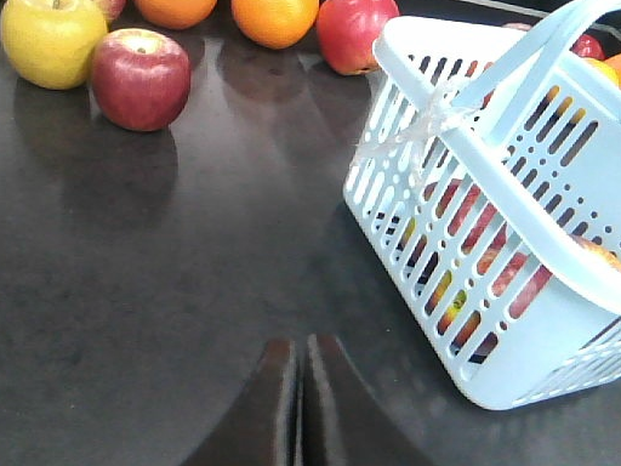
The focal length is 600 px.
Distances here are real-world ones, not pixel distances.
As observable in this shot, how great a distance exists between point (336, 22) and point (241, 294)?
36.7 centimetres

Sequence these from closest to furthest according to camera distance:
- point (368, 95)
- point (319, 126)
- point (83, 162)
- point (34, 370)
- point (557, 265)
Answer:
point (557, 265)
point (34, 370)
point (83, 162)
point (319, 126)
point (368, 95)

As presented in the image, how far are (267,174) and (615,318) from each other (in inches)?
11.86

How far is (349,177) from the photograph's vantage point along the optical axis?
49.2 centimetres

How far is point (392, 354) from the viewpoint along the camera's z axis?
0.42 meters

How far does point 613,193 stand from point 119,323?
37.7 cm

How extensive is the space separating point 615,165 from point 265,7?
37.7 centimetres

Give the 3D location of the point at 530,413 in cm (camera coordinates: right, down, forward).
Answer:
(15.1, 12.4, 41.8)

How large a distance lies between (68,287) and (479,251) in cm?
25.4

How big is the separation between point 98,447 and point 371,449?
10.72 inches

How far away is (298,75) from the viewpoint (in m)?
0.67

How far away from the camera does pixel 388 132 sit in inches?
17.15

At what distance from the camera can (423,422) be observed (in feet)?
1.26

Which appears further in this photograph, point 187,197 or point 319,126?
point 319,126

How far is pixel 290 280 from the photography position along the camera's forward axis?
437 millimetres

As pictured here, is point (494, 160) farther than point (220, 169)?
No

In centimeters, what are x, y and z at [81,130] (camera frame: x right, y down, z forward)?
(-18.5, -8.3, 48.6)

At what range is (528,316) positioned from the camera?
0.34 meters

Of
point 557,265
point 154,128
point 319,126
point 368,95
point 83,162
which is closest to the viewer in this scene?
point 557,265

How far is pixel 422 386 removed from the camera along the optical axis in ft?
1.33

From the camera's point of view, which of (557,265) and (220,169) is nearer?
(557,265)

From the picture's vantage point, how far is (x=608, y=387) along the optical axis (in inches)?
18.14

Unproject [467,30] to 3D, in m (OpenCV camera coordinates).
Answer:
(0.122, -0.157, 0.470)
